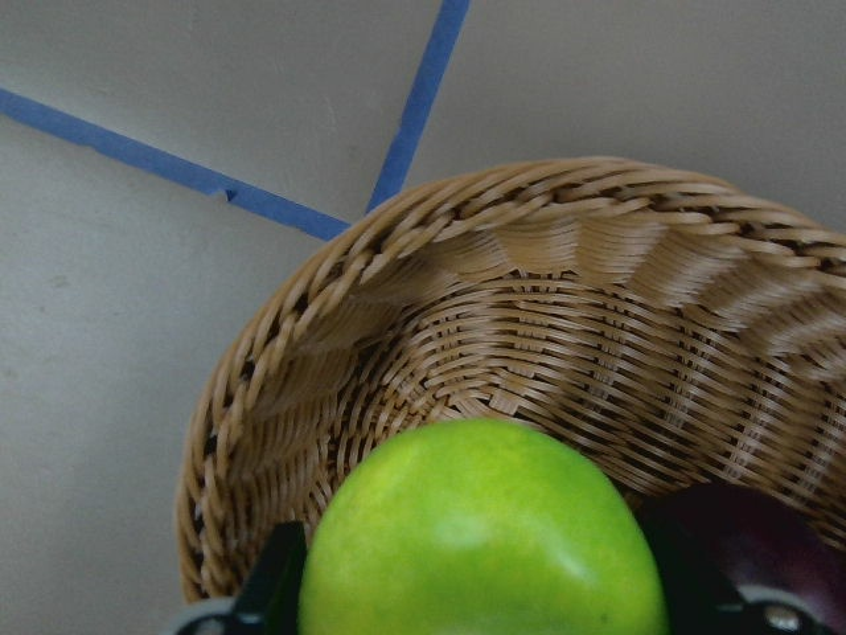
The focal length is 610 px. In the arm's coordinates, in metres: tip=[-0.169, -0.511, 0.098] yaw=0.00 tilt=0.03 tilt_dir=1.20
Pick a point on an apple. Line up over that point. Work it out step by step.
Apple: at (477, 525)
Spot straight below the gripper: (470, 538)
Offset right in the picture ≈ 0.000 m
Offset up in the picture ≈ 0.011 m
Picture right, in the arm's axes = (cos(yaw), sin(yaw)) = (cos(0.00), sin(0.00)) = (1.000, 0.000)
Picture up, in the arm's axes = (-sin(yaw), cos(yaw)) = (0.000, 1.000)
Move = offset right × picture right + offset up × picture up = 0.000 × (1.000, 0.000) + 0.011 × (0.000, 1.000) = (0.000, 0.011) m
New position = tip + move = (-0.169, -0.511) + (0.000, 0.011) = (-0.169, -0.500) m
Distance to move = √(0.000² + 0.011²) = 0.011 m
Lined up before the move (within 0.02 m)? 0.011 < 0.02, so yes
